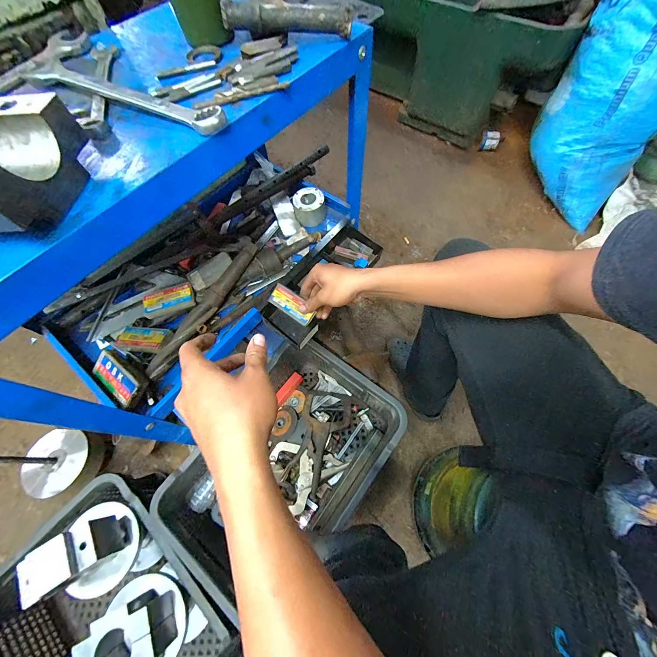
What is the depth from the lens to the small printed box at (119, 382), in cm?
52.2
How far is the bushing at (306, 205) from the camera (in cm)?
68.8
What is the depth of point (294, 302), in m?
0.501
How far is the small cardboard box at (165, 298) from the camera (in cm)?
58.0
